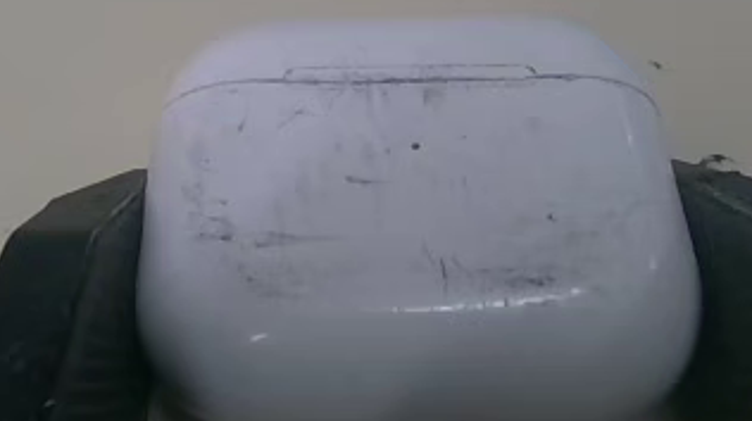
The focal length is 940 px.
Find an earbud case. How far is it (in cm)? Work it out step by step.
Position in the image: (417, 236)
Endpoints: (144, 238), (687, 226)
Span in pixels = sqrt((687 - 144)^2 + (238 - 226)^2) = 543 px
Physical span: about 4.8 cm
Depth = focal length * physical span / span in pixels = 940 * 4.8 / 543 = 8.3 cm
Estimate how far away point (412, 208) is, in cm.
8.0
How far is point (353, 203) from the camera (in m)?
0.081
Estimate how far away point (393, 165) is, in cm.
8.3
